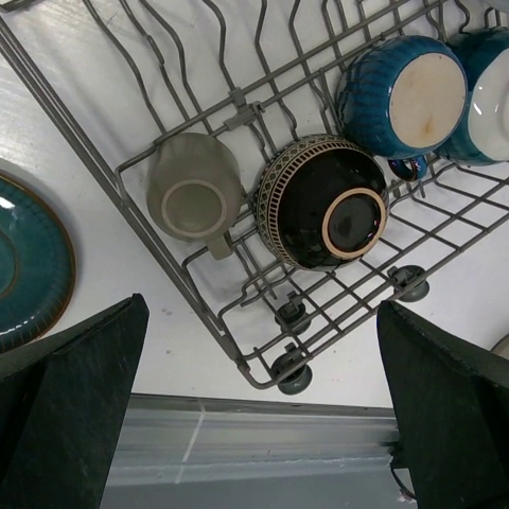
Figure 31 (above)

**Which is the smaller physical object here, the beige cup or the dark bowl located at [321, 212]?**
The beige cup.

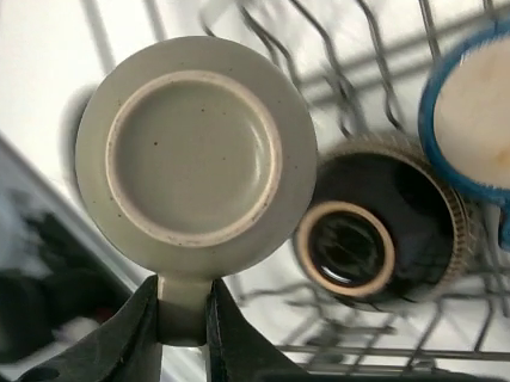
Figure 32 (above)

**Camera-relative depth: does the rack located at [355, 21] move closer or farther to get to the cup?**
Closer.

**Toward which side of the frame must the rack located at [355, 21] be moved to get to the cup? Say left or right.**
Left.

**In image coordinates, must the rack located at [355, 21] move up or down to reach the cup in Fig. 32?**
Down.

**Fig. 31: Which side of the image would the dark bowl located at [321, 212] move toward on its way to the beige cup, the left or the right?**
Left.

